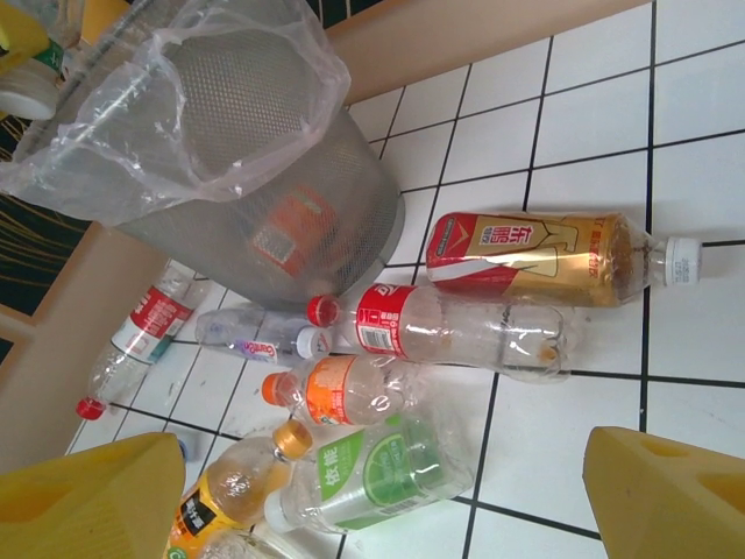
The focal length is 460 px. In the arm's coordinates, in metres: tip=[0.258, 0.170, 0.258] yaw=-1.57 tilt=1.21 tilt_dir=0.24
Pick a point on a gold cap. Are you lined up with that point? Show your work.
Gold cap: pixel (293, 439)
Where the gripper would land, going straight down: below the picture
Offset right in the picture ≈ -0.209 m
Offset up in the picture ≈ 0.106 m
Picture right, in the arm's axes = (cos(yaw), sin(yaw)) = (cos(-1.57), sin(-1.57)) = (0.001, -1.000)
Picture up, in the arm's axes = (-sin(yaw), cos(yaw)) = (1.000, 0.001)
Move = offset right × picture right + offset up × picture up = -0.209 × (0.001, -1.000) + 0.106 × (1.000, 0.001) = (0.106, 0.209) m
Goal = tip + move = (0.258, 0.170) + (0.106, 0.209) = (0.364, 0.379) m
Distance to move = √(0.106² + 0.209²) = 0.234 m
Lined up (within 0.02 m)? 0.234 ≥ 0.02, so no
